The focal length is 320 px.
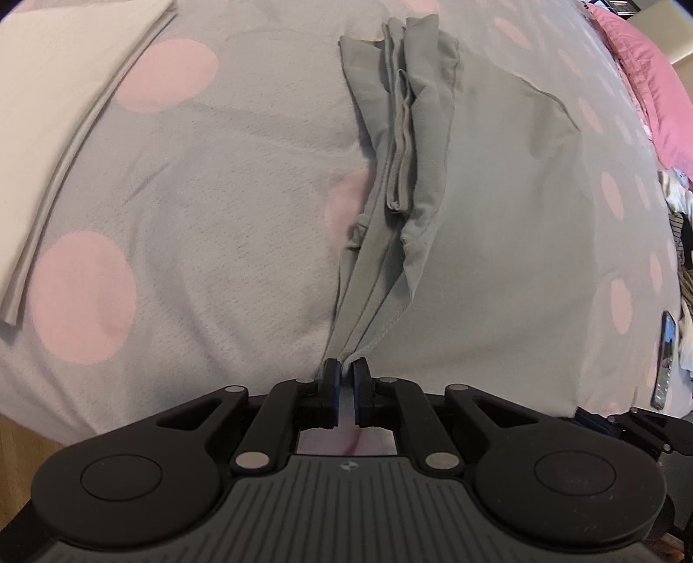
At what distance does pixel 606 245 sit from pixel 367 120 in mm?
303

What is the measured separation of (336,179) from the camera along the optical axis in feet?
0.594

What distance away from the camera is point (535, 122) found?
0.208 meters

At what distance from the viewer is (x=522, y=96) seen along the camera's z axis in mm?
208

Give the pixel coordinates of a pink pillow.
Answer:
(650,73)

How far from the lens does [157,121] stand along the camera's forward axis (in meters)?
0.150

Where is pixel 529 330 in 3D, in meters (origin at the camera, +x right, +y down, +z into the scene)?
(0.115, 0.025, 0.185)

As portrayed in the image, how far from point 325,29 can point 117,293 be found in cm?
23.9

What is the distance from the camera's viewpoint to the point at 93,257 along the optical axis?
0.132 m

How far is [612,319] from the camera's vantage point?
271 millimetres

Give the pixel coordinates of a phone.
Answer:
[665,359]

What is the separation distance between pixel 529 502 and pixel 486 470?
1.2cm

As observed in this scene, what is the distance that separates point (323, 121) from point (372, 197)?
0.062 m

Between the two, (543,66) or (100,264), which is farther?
(543,66)

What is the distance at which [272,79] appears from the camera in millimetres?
175

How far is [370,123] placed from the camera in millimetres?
184

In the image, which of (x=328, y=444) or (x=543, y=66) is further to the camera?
(x=543, y=66)

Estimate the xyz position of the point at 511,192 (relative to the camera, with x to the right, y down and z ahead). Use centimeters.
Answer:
(10.8, -6.6, 19.0)

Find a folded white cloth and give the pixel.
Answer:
(52,108)

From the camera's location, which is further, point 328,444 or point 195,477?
point 328,444
